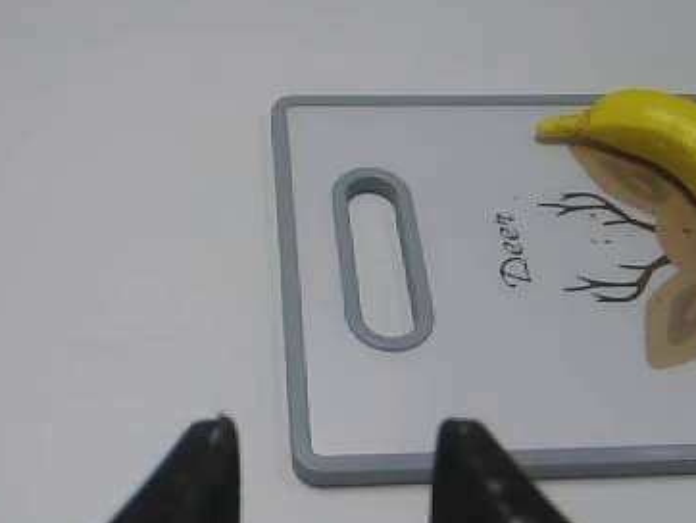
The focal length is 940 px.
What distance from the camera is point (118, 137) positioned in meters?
0.491

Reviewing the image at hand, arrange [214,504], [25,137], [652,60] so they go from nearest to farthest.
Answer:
[214,504], [25,137], [652,60]

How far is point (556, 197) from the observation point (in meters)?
0.478

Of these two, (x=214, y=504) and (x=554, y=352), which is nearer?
(x=214, y=504)

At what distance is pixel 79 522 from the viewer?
357mm

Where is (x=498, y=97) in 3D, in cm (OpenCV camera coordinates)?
(8.4, -9.1, 52.4)

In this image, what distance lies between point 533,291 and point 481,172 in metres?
0.078

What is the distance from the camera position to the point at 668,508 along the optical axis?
381 mm

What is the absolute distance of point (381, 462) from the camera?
1.240 ft

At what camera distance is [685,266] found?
1.493 feet

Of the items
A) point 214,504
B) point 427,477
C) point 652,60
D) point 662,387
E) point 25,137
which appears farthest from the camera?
point 652,60

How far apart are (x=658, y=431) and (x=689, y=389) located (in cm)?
2.7

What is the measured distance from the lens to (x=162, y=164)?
1.578ft

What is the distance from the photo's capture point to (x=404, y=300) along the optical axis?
431 mm

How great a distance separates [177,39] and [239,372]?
235 mm

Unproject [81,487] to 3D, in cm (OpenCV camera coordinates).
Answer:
(-10.3, 8.7, 36.6)

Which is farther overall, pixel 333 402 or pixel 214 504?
pixel 333 402

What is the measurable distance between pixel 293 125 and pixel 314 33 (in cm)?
9.0

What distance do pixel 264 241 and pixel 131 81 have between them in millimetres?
139

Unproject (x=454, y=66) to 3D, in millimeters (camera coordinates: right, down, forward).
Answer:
(62, -114, 549)

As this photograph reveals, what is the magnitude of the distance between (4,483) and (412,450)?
160 millimetres

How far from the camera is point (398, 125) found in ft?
1.654

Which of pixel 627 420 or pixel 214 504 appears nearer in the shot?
pixel 214 504
